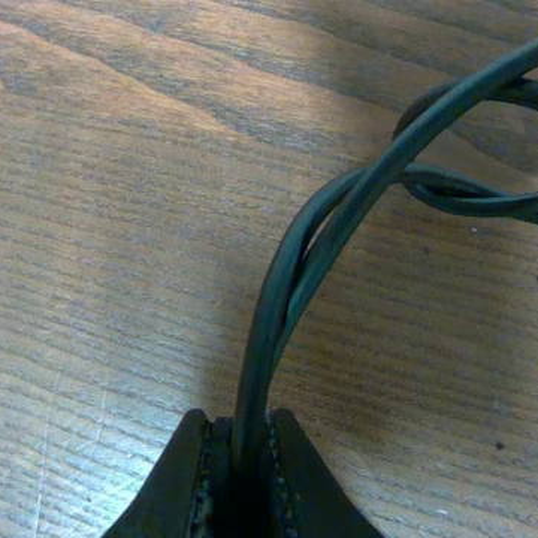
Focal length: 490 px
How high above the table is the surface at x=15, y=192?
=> 0.0 cm
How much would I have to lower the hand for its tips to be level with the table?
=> 3.0 cm
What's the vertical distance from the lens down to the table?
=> 12.8 cm
